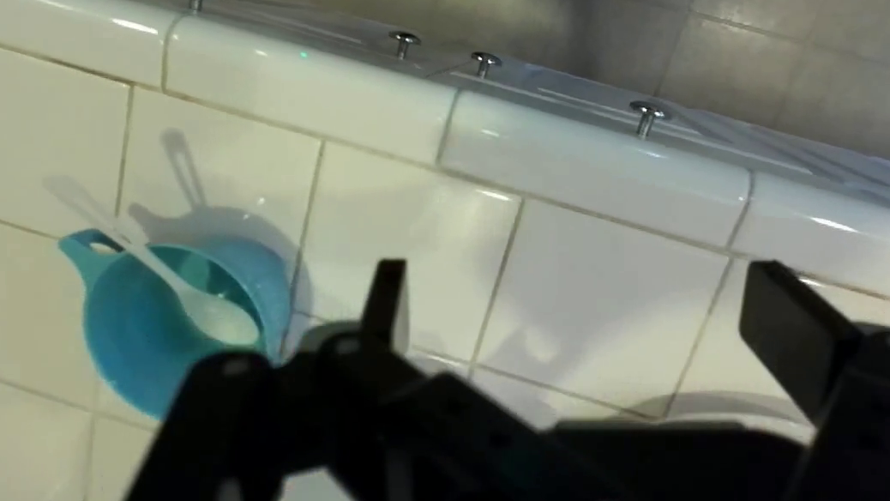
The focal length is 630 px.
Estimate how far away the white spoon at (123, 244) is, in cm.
37.3
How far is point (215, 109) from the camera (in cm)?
34.3
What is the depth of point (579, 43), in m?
1.188
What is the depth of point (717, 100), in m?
1.175
